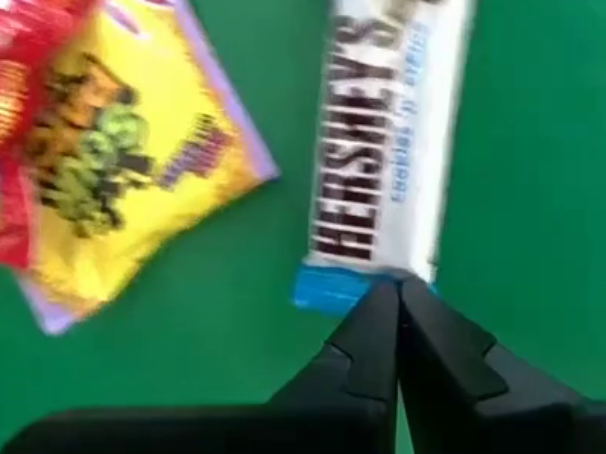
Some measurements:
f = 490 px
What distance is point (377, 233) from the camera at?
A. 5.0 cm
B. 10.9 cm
B
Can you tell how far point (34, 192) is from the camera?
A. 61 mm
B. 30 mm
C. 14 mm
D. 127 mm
D
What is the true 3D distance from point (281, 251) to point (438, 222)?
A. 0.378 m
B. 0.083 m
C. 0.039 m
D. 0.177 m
C
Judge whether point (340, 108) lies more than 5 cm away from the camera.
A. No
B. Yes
B
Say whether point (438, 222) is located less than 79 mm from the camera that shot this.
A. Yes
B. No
B
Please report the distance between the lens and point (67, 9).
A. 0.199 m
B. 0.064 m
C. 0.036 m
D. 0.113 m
D
